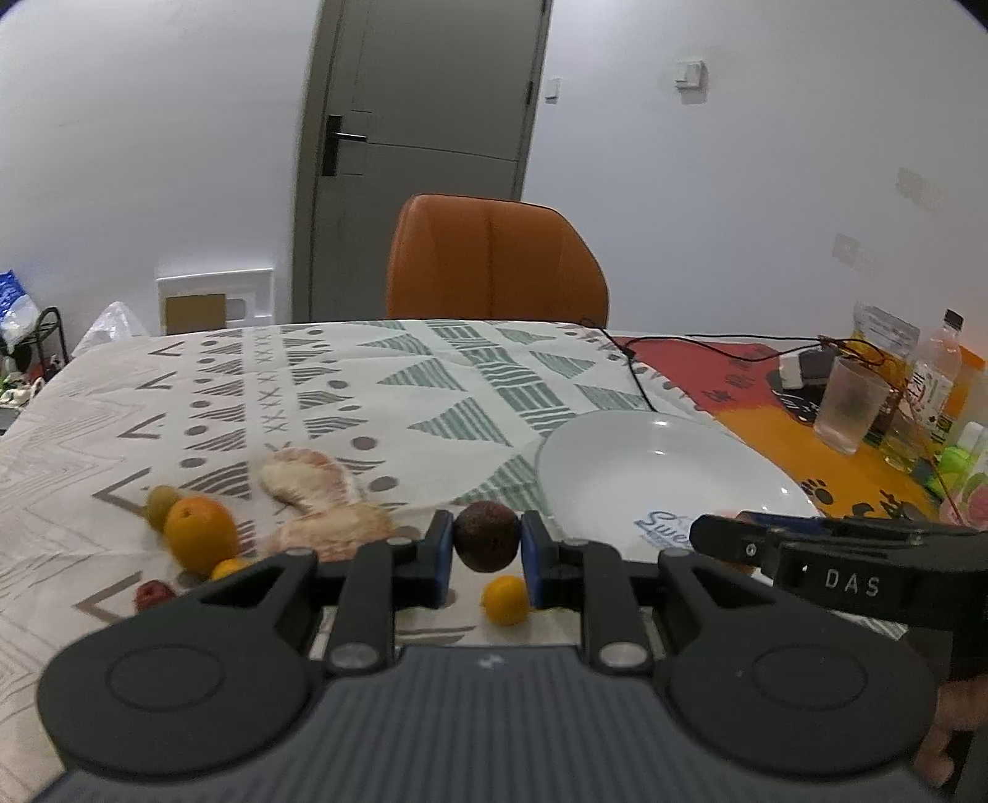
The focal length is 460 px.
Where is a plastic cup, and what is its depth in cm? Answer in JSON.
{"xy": [856, 391], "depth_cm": 40.7}
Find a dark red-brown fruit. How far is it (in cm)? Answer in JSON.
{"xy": [485, 530], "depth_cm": 13.9}
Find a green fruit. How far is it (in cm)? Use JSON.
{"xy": [162, 497], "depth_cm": 20.5}
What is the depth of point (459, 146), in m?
1.526
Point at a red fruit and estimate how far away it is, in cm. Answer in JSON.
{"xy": [152, 592], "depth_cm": 15.6}
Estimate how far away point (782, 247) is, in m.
0.778
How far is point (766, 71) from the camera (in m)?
0.672
